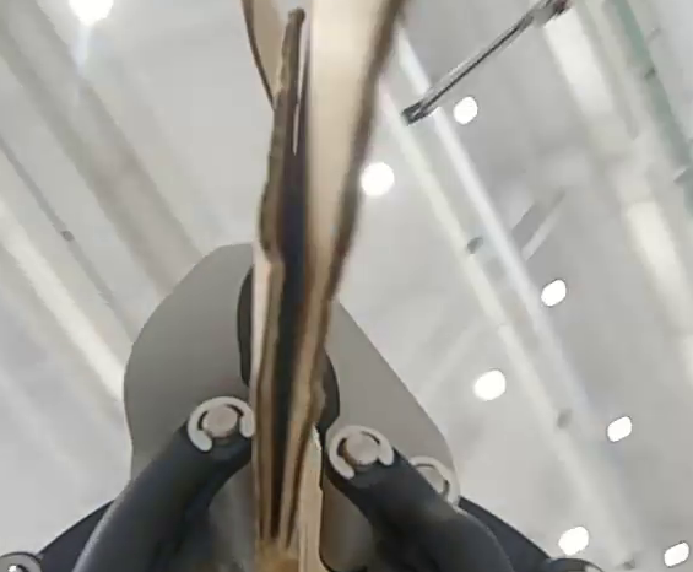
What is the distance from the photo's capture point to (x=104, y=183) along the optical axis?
11.709 ft

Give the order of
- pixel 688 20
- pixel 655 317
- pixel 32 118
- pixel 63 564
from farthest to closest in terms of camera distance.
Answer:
pixel 655 317 > pixel 688 20 > pixel 32 118 > pixel 63 564

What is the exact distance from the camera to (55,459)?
3.007 m

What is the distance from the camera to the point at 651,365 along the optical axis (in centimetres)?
527.3

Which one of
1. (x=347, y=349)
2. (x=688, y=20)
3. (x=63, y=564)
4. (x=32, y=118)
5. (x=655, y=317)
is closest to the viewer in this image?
(x=63, y=564)

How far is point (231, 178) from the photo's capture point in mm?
3853

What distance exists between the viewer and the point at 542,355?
4567mm

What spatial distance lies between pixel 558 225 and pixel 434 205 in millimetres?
1367

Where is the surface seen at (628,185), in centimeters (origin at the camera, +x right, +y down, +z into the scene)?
(239.8, -85.2, 521.0)

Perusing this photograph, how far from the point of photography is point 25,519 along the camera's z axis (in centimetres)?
281.8

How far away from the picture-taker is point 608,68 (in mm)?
4995

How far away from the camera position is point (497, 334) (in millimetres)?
4560

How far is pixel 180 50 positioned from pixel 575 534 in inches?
178.46

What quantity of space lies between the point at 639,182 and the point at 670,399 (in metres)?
1.888

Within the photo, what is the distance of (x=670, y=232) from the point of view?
5.155m

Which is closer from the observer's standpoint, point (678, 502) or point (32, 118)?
point (32, 118)

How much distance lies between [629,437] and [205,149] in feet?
13.429

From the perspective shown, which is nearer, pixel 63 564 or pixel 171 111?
pixel 63 564

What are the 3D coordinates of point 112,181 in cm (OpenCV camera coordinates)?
(-147.4, -66.4, 358.6)

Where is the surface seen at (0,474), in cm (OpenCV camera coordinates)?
(-180.2, 98.4, 285.5)

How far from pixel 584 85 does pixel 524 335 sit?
7.232 feet

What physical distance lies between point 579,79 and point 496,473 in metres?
3.276
